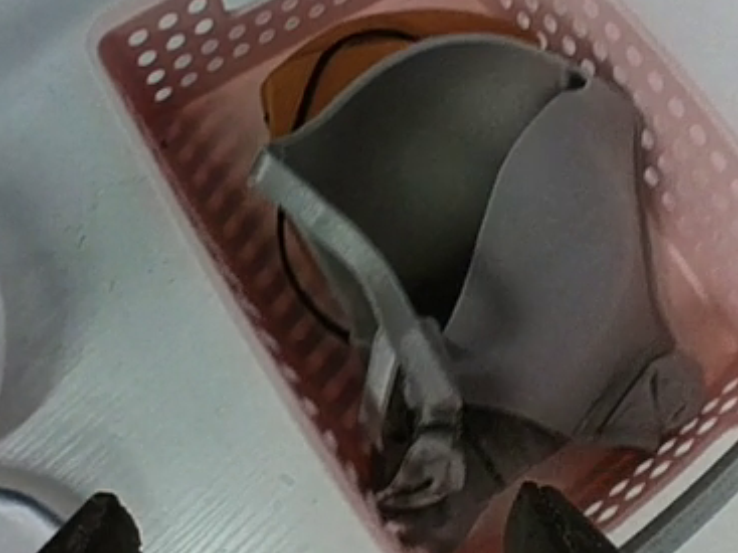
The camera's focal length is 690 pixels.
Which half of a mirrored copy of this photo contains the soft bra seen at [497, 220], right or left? left
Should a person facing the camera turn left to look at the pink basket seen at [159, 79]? no
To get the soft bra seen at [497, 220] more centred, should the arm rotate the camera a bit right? yes
